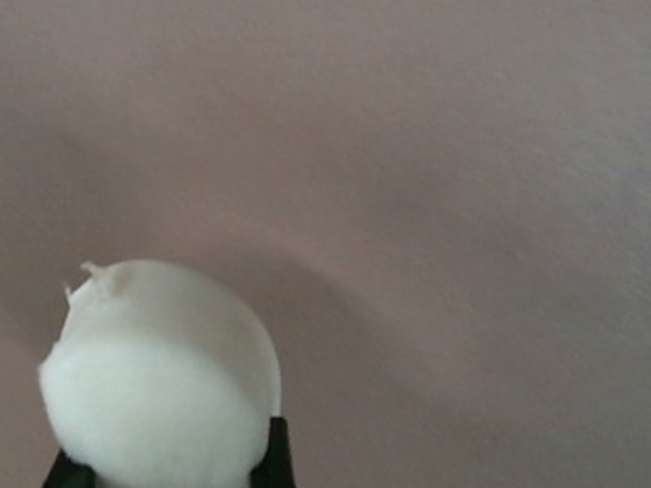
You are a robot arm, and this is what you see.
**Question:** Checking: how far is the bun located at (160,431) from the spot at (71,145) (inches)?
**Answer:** 3.8

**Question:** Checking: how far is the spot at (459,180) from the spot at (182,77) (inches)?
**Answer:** 3.0

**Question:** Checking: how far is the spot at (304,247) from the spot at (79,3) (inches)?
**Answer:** 3.4

